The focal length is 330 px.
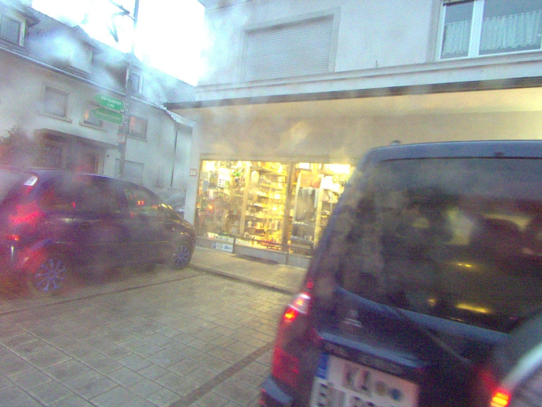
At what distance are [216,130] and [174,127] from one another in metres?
13.0

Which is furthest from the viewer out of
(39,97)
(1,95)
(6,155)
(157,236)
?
(39,97)

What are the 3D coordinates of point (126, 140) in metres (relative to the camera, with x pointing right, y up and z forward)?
(-3.29, 1.38, 7.53)

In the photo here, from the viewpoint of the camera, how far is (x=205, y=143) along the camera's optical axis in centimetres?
961

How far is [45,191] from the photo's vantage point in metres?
4.10

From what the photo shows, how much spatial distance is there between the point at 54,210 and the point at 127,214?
1.23 metres

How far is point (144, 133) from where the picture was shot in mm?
21518

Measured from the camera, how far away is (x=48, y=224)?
402cm

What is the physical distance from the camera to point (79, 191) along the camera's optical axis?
4.51 m

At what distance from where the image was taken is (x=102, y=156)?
18768 mm

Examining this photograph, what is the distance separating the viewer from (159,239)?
18.9 ft

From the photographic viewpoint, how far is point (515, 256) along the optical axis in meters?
1.69

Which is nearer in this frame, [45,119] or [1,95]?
[1,95]

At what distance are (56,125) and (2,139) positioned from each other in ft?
8.16

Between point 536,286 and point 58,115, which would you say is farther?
point 58,115

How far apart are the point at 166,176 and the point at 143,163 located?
1.63m

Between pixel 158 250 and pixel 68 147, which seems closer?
pixel 158 250

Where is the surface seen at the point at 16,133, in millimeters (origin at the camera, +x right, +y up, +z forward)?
(-11010, 2897, 14101)

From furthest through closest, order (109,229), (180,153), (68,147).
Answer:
1. (180,153)
2. (68,147)
3. (109,229)

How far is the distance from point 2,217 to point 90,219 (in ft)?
3.34

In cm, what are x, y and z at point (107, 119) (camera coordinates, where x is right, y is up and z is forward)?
(-365, 180, 736)

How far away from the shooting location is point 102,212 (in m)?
4.71

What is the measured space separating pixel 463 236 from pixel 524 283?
1.26 ft
